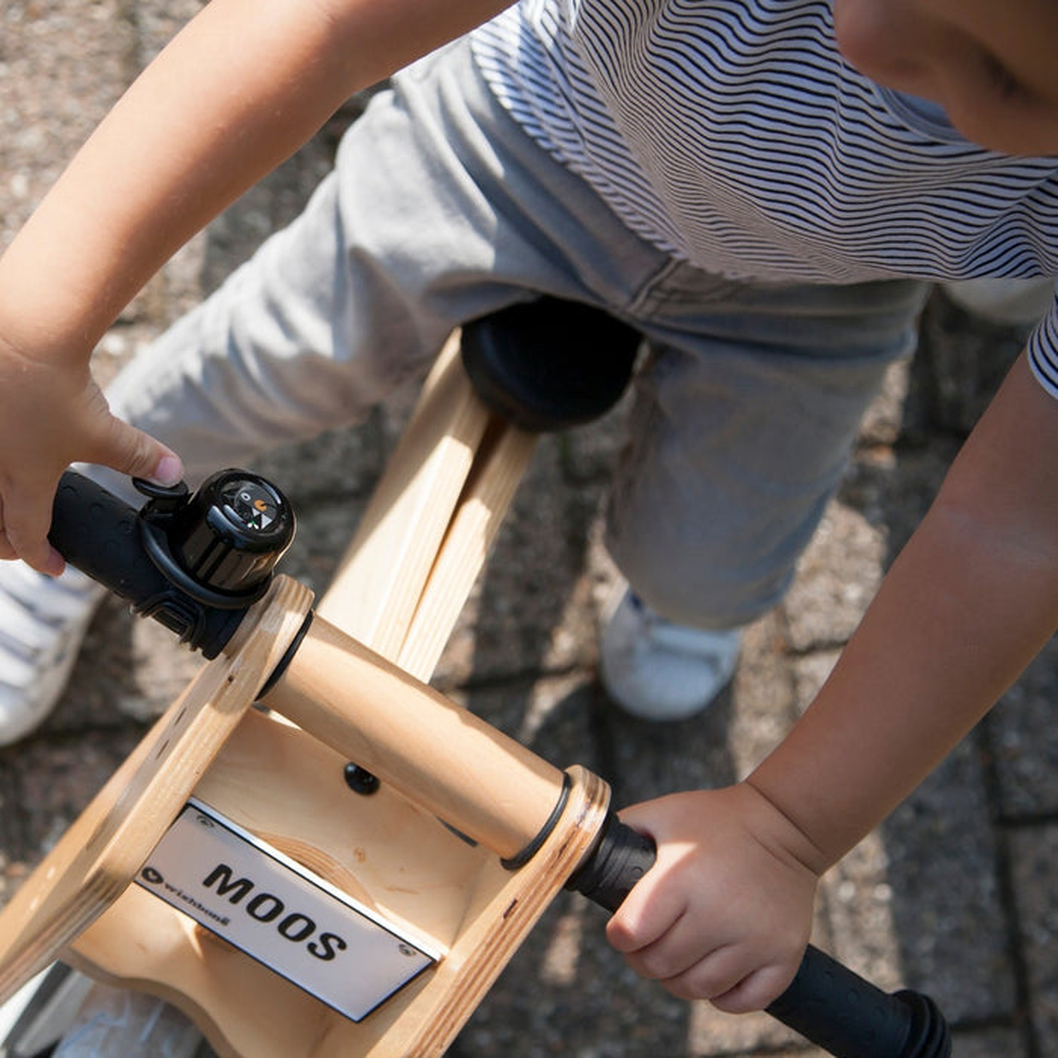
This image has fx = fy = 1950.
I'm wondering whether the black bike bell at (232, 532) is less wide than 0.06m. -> yes
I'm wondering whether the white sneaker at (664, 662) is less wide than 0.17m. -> yes
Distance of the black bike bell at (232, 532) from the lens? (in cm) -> Somewhere near 55.5cm.
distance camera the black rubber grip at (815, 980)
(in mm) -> It's 608mm away.
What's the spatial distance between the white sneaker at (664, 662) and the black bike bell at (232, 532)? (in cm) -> Close to 50.6cm.
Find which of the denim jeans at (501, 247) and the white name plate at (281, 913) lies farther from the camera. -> It's the denim jeans.
